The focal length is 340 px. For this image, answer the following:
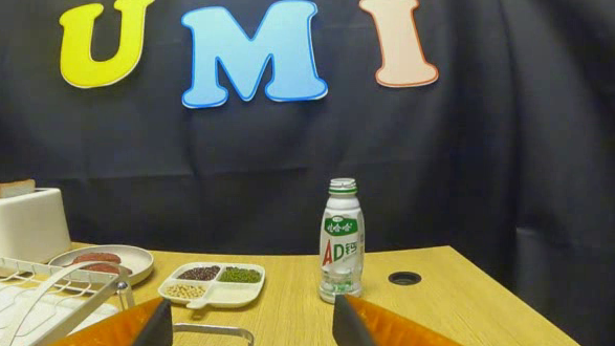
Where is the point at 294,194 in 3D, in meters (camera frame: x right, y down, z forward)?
(-0.028, 0.057, 0.788)

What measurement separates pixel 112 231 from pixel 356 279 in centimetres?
62.9

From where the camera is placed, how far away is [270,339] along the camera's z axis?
0.36 metres

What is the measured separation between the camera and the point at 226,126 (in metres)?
0.77

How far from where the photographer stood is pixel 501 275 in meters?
0.76

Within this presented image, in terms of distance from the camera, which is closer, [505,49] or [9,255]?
[9,255]

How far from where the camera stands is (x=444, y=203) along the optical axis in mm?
801

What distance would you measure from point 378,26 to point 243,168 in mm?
523

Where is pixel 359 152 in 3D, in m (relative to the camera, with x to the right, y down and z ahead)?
(0.122, -0.054, 0.789)

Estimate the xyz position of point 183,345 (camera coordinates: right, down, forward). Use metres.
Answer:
(-0.134, 0.229, 0.329)

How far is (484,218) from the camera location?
2.571ft

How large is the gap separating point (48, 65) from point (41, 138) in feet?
0.78

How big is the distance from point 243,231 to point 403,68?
590 mm

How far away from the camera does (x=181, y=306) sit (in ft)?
1.41

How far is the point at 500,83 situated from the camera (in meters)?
0.76

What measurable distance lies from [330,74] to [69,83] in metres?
0.68

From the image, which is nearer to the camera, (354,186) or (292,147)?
(354,186)

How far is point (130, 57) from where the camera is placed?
73.2 centimetres

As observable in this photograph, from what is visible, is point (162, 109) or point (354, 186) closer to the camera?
point (354, 186)

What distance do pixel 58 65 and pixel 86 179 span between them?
0.38 metres

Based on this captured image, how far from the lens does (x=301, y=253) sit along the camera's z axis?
2.607 feet
